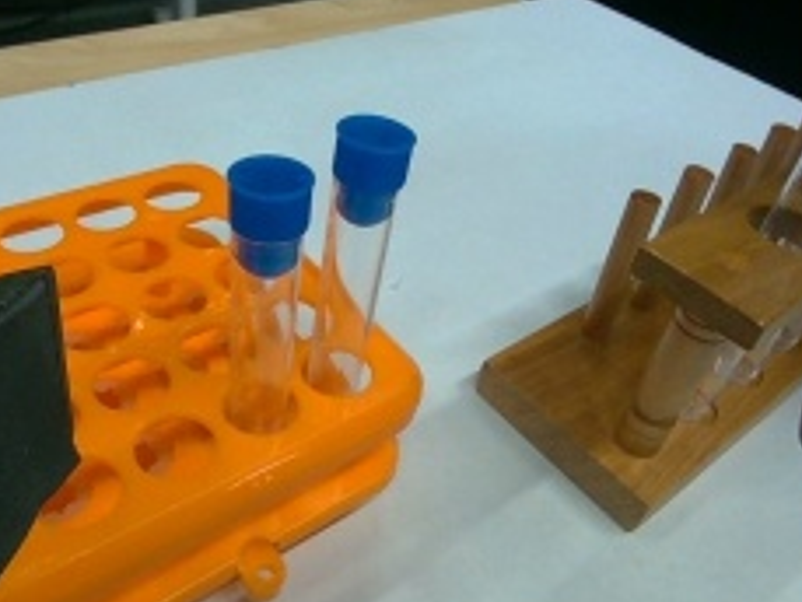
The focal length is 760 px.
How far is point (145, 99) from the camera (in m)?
0.386
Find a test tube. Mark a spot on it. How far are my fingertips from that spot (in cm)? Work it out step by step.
Where the fingertips would meet: at (429, 321), depth ~ 11.4 cm
Test tube: at (372, 145), depth ~ 15.2 cm
Forward = object depth - fingertip depth = 15.2 - 11.4 = 3.8 cm
Right of the fingertips ~ -0.8 cm
Down from the fingertips ~ -3.3 cm
Straight-line distance = sqrt(forward**2 + right**2 + down**2) = sqrt(3.8**2 + (-0.8)**2 + (-3.3)**2) = 5.1 cm
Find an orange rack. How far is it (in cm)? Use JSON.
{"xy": [176, 516], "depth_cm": 16.0}
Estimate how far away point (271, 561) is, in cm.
18.5
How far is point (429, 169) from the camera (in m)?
0.369
